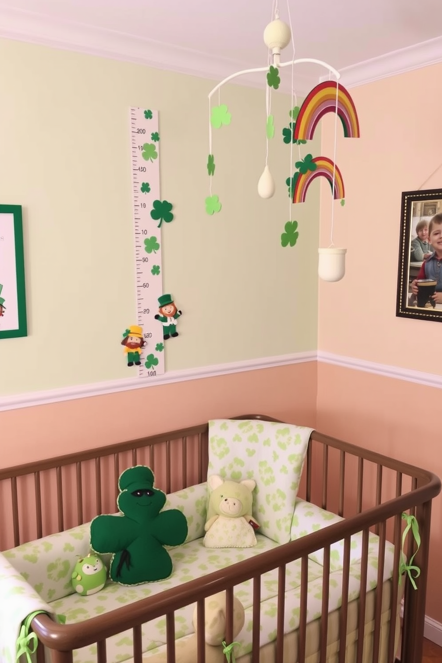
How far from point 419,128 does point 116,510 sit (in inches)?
71.1

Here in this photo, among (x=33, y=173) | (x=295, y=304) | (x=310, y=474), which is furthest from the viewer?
(x=295, y=304)

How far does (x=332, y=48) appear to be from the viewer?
2.09 meters

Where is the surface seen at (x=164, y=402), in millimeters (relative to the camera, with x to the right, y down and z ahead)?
(-219, 274, 2277)

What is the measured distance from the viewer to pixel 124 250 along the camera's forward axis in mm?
2104

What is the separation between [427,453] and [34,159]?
5.84ft

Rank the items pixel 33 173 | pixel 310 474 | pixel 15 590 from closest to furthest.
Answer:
1. pixel 15 590
2. pixel 33 173
3. pixel 310 474

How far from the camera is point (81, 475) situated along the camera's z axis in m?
2.07

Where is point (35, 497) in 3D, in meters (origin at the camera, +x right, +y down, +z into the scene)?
(-0.62, 0.55, 1.96)

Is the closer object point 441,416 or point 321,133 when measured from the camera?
point 441,416

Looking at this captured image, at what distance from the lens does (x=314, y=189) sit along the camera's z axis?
2.64 m

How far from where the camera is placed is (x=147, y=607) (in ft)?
3.96

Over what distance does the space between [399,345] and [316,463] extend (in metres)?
0.73

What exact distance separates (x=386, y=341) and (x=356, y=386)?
27cm

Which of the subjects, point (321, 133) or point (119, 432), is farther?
point (321, 133)

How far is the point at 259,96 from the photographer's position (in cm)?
238

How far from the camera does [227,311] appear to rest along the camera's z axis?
2.42m

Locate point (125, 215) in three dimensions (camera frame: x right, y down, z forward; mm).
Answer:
(-340, -413, 2092)

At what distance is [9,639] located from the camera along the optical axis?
50.3 inches

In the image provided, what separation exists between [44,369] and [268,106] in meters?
1.14

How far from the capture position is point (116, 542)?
1855mm

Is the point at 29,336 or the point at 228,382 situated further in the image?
the point at 228,382

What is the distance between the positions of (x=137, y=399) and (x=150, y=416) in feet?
0.30
